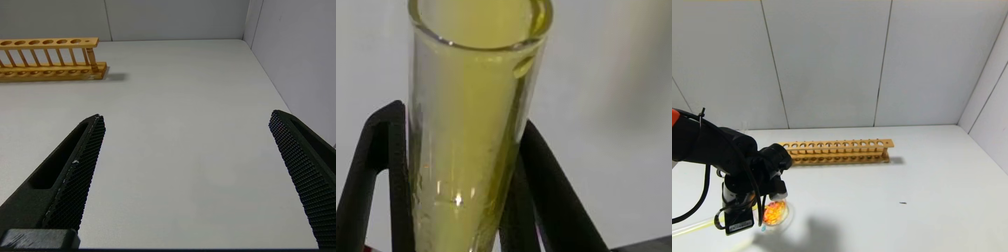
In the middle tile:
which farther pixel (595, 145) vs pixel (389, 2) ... pixel (595, 145)
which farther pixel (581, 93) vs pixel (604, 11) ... pixel (581, 93)
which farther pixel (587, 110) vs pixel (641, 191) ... pixel (641, 191)
